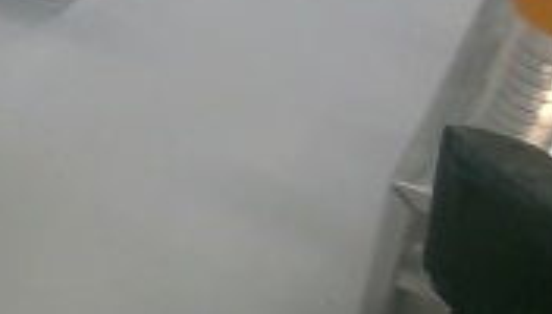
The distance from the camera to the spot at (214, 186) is 249 millimetres.
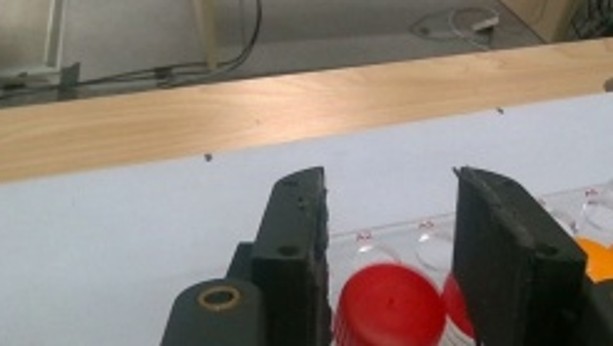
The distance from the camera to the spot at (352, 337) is 85 millimetres.
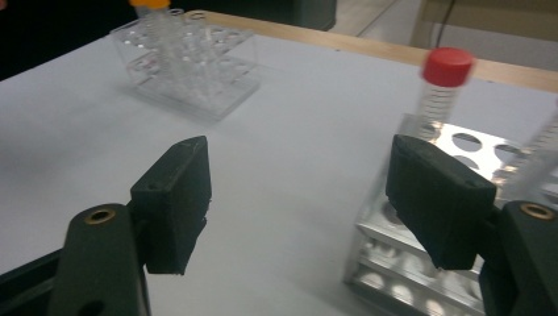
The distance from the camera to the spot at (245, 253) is 212 millimetres.
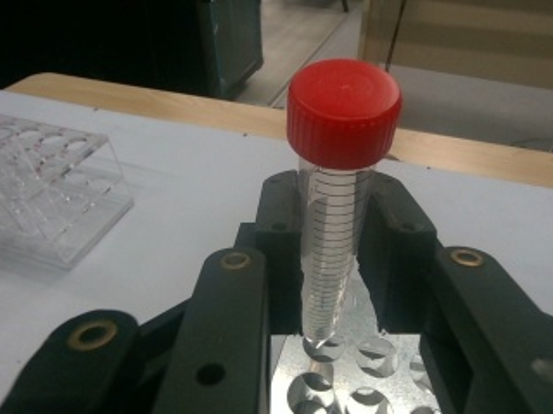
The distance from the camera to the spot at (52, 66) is 1218 millimetres.
